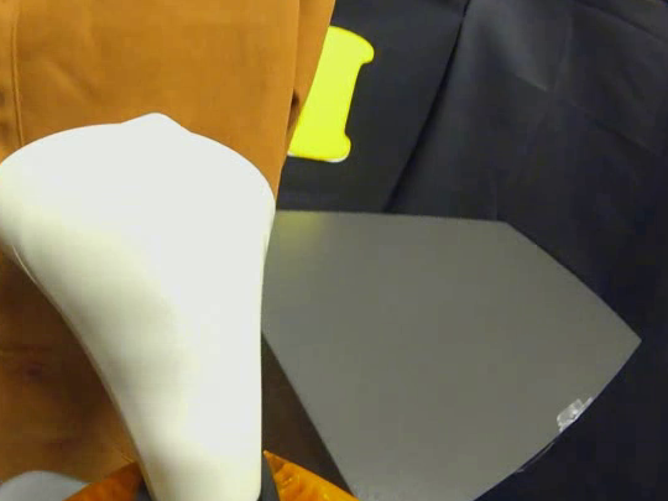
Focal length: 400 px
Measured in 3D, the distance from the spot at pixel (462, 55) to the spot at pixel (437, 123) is 232mm.
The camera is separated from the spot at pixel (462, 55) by 896mm.
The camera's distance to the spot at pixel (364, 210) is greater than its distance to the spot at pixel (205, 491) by 921mm.
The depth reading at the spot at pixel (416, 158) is 1033mm.
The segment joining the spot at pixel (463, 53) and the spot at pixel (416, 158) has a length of 363mm.
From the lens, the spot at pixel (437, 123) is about 978mm away.
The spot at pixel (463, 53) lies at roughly 894mm from the camera.
